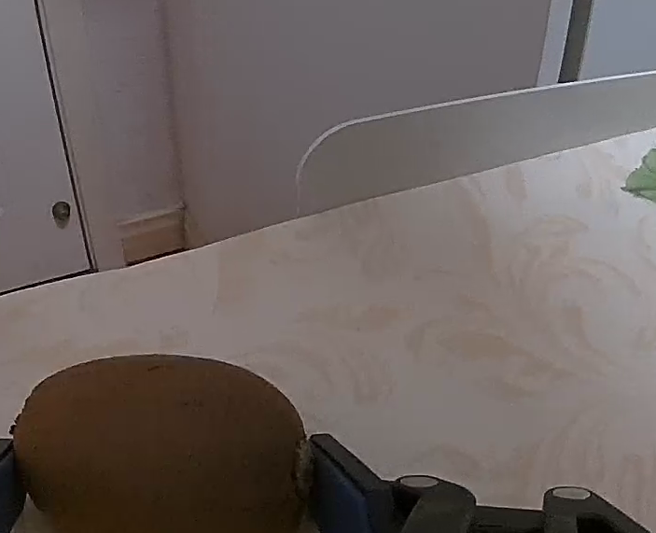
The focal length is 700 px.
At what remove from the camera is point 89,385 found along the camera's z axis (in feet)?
0.426

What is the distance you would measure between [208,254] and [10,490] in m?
0.111

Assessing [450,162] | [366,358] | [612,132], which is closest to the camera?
[366,358]

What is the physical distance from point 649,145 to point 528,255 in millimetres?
108

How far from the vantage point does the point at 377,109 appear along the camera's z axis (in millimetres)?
532

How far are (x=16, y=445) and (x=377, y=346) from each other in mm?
104

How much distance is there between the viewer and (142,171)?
1.207 m

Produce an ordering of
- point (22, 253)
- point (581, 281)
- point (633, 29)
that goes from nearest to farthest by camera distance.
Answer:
point (581, 281) → point (633, 29) → point (22, 253)

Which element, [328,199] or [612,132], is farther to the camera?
[612,132]

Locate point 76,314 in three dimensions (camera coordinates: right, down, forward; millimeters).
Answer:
(-73, 14, 194)

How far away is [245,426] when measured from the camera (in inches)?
5.05

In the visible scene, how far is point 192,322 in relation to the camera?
7.73 inches

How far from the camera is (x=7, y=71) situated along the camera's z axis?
96.6cm

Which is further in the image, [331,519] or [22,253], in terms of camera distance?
[22,253]

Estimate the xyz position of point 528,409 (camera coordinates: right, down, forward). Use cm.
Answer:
(5.7, 3.8, 18.4)

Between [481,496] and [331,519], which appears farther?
[481,496]

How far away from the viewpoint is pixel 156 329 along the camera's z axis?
0.632 feet

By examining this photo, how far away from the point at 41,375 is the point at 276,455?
83mm

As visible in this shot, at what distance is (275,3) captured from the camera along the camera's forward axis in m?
0.642

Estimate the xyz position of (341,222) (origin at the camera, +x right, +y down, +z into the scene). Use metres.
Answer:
(0.004, -0.014, 0.231)

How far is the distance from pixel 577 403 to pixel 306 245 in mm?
97

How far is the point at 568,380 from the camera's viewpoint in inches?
7.60
